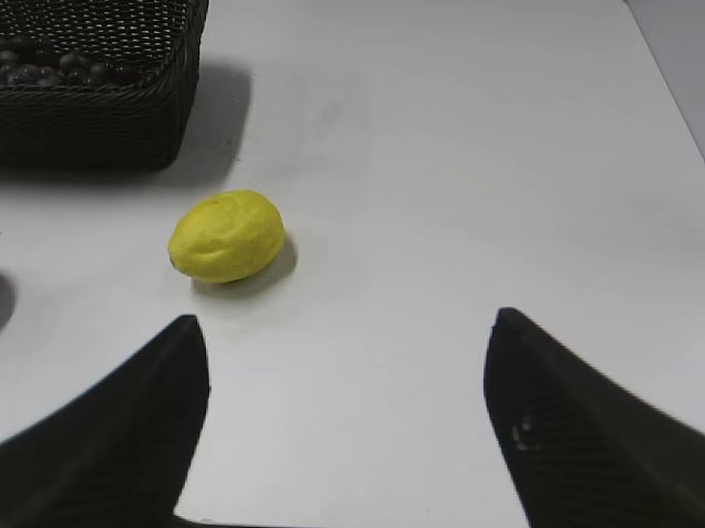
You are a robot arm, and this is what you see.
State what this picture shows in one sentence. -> The picture shows a robot gripper's view of a white table with a yellow rounded object and a dark woven basket of small round items on it.
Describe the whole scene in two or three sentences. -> A yellow, lumpy, rounded object rests on a plain white tabletop. At the top left is a dark woven basket holding small, dark, round items that look like grapes. Two dark, blurry gripper fingers reach in from the bottom of the picture.
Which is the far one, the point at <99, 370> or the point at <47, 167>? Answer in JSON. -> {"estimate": "point at <47, 167>"}
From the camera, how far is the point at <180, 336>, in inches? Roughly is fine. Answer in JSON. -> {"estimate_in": 4}
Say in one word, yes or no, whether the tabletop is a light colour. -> Yes
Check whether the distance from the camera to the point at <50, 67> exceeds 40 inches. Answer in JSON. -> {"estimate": false}
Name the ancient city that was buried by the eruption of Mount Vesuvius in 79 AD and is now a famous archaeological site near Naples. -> Pompeii
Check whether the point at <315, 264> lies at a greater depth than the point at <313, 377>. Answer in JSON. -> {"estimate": true}
